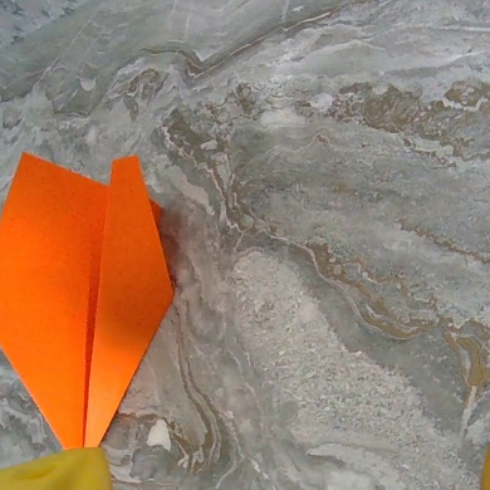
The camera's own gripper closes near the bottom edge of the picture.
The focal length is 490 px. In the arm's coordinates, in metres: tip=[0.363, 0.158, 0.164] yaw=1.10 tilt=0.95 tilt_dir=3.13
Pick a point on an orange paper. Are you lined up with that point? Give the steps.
Orange paper: at (73, 295)
Spot straight below the gripper: (480, 469)
Error right in the image ≈ -0.226 m
Error up in the image ≈ 0.111 m
Image right, in the arm's axes = (cos(yaw), sin(yaw)) = (cos(1.10), sin(1.10)) = (0.454, 0.891)
Image up, in the arm's axes = (-sin(yaw), cos(yaw)) = (-0.891, 0.454)
Move = error right * image right + error up * image up = -0.226 * (0.454, 0.891) + 0.111 * (-0.891, 0.454) = (-0.202, -0.151) m
Goal = tip + move = (0.363, 0.158) + (-0.202, -0.151) = (0.161, 0.007) m
Distance to move = sqrt((-0.202)^2 + (-0.151)^2) = 0.252 m
Lined up (within 0.02 m)? 0.252 >= 0.02, so no
